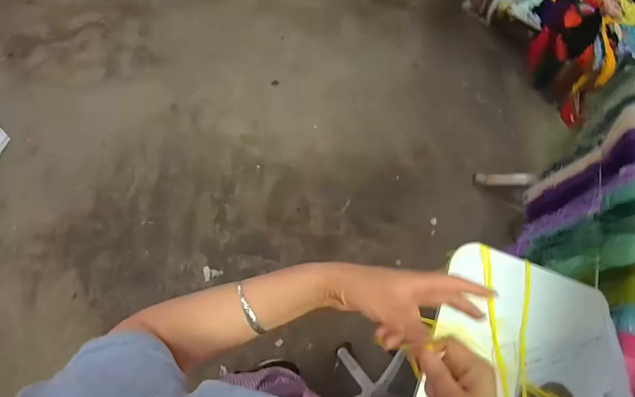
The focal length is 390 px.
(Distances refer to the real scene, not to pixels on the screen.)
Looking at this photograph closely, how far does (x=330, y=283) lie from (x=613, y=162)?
911mm

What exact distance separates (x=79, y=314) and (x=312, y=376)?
998mm

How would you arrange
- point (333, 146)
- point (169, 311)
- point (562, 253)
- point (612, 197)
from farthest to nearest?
point (333, 146)
point (562, 253)
point (612, 197)
point (169, 311)

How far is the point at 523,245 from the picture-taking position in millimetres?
1080

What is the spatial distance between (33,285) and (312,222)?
1.285 meters

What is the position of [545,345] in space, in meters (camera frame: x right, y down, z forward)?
(0.390, 0.238, 0.538)

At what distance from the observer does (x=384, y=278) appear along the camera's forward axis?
37.1 cm

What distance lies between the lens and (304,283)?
1.234 ft

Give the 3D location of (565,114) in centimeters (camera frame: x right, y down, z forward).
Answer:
(160.2, -56.0, 208.1)

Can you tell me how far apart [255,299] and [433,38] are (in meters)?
2.417

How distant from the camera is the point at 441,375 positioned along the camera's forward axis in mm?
333

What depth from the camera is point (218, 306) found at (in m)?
0.363

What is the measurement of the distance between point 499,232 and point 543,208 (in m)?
0.660

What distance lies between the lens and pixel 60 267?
56.39 inches

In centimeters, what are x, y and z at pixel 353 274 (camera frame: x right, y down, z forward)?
(3.6, 7.3, 37.2)

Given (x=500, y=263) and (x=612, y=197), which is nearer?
(x=500, y=263)

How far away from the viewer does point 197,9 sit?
2091 mm

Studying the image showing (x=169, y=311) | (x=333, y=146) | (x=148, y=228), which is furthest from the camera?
(x=333, y=146)

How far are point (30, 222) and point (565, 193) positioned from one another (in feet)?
7.029

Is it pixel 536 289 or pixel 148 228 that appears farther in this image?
pixel 148 228

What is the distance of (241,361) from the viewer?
134.6 centimetres

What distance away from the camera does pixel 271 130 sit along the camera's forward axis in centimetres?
180.0

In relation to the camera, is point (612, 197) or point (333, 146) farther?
point (333, 146)
